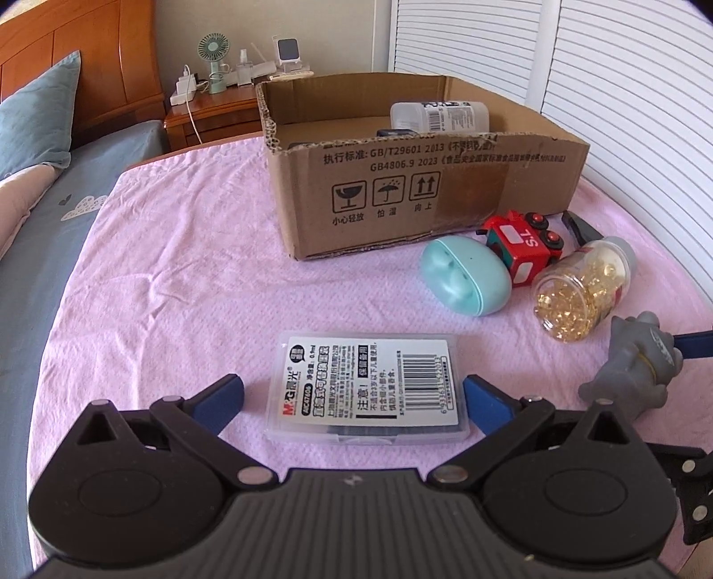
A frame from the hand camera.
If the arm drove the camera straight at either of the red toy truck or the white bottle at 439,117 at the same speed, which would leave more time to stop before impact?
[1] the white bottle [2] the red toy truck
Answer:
1
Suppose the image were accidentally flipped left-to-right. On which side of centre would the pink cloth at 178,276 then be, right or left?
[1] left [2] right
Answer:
2
